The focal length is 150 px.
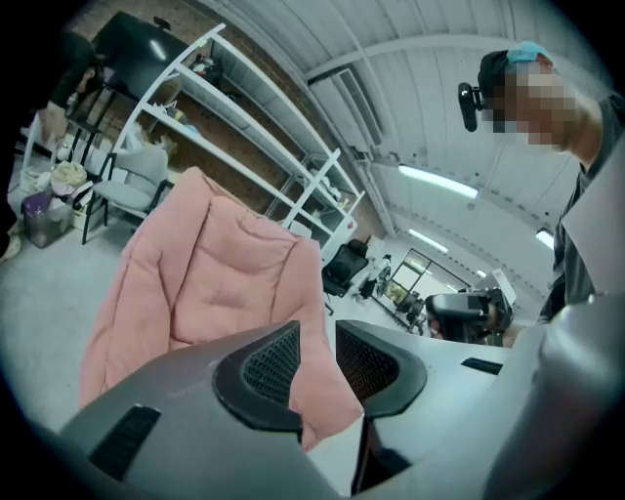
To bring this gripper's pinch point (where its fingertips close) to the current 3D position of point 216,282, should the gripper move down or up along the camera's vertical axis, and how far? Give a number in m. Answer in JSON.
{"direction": "down", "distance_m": 0.060}

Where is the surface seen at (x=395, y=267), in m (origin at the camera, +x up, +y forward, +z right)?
(-0.696, 5.529, 3.102)

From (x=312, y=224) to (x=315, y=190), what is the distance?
750 millimetres

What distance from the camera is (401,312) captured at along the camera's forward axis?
4.448 meters

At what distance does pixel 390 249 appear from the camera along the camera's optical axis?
5784 millimetres

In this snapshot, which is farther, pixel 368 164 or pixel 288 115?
pixel 368 164

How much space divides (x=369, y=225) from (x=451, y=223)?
2.455m

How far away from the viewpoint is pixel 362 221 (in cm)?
438.4

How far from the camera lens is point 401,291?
5253 millimetres

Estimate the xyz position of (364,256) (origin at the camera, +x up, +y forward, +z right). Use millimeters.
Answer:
(-101, 2210, 722)

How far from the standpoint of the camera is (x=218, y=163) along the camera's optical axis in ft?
5.226

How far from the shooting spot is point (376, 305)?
16.297ft

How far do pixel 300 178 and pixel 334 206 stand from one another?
76.5cm

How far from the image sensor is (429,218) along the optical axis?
3392 millimetres

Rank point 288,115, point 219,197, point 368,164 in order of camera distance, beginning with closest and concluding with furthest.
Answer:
1. point 219,197
2. point 288,115
3. point 368,164

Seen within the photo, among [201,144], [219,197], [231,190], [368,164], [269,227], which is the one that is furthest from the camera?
[368,164]

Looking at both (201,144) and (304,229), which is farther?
(304,229)

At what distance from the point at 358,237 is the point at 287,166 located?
10.887 ft

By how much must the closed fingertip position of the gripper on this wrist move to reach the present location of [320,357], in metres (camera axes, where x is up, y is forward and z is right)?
(-0.309, 0.321, 0.002)

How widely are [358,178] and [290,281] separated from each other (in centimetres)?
350.7

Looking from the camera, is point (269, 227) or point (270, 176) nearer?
point (269, 227)

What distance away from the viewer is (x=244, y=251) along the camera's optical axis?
511 mm

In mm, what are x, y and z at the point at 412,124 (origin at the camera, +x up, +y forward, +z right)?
(1774, 1496, 1339)

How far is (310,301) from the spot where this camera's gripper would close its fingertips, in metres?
0.503

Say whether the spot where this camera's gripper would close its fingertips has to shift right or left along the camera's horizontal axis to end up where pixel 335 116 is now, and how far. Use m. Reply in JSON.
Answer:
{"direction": "right", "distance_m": 0.279}

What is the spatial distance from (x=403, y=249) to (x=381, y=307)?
2470mm

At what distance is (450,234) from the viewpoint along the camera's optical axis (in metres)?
3.100
